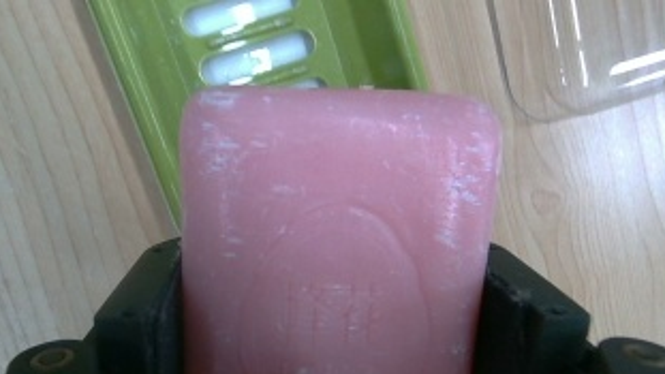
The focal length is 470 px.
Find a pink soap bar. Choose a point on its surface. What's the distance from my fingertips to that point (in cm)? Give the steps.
Where the fingertips would meet: at (331, 283), depth ~ 11.2 cm
Pink soap bar: at (341, 178), depth ~ 6.9 cm
Forward = object depth - fingertip depth = 6.9 - 11.2 = -4.3 cm
Right of the fingertips ~ -0.2 cm
Down from the fingertips ~ -1.8 cm
Total distance = sqrt(forward**2 + right**2 + down**2) = sqrt((-4.3)**2 + (-0.2)**2 + (-1.8)**2) = 4.7 cm
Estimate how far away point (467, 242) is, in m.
0.072
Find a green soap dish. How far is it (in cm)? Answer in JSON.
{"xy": [187, 45], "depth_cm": 16.0}
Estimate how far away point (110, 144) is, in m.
0.170
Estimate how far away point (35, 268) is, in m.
0.169
